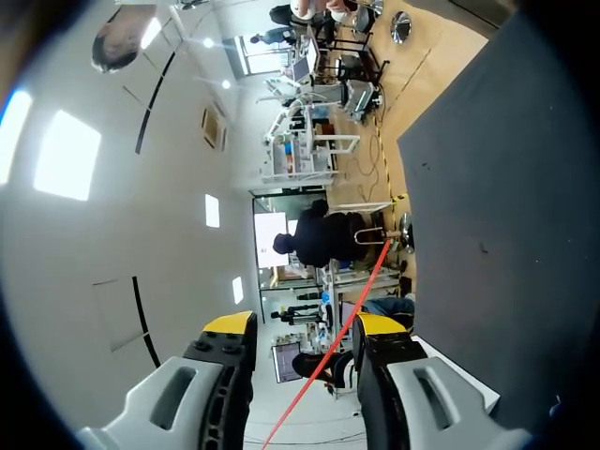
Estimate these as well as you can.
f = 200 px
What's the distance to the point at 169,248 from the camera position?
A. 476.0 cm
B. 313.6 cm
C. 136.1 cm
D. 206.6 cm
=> D
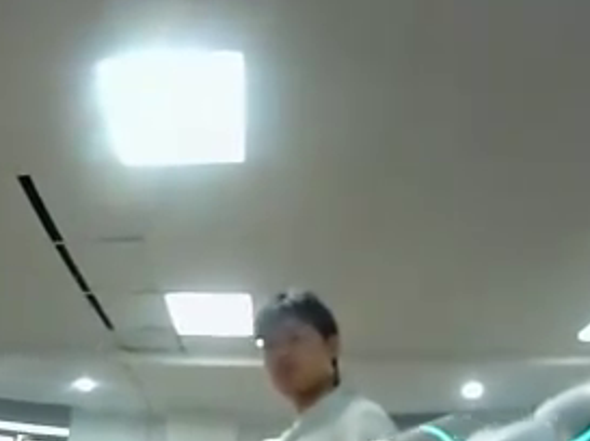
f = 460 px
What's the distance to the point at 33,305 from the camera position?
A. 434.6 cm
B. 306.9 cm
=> B
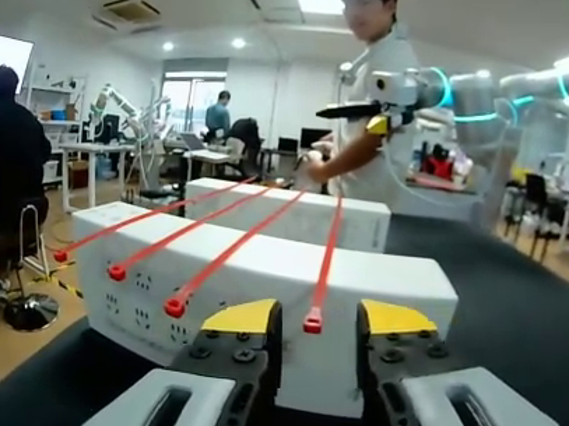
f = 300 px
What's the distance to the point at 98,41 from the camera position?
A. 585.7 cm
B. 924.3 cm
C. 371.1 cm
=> C
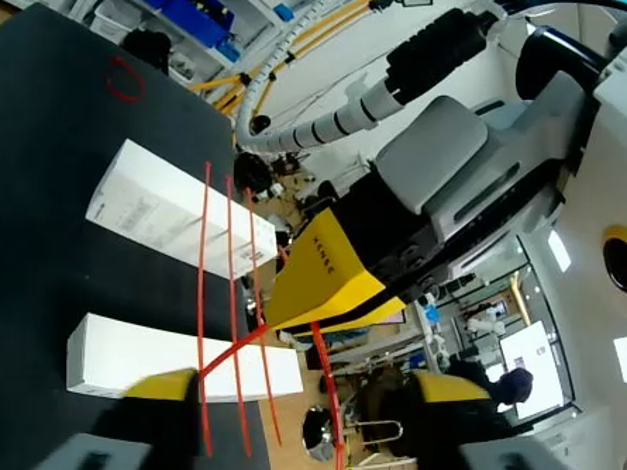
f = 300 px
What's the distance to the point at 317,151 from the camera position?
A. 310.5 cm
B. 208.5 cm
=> A
